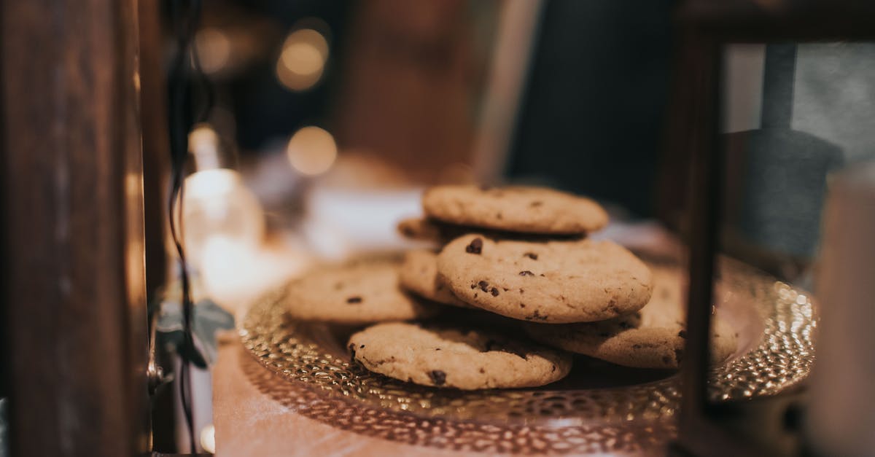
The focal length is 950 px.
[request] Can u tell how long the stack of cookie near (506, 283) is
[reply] 194 millimetres
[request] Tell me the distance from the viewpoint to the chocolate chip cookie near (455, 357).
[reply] 389 millimetres
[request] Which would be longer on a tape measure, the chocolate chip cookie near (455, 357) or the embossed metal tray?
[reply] the embossed metal tray
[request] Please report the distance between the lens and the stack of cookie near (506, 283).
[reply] 392 millimetres
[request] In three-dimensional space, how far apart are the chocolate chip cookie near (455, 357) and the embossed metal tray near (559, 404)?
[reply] 46 millimetres
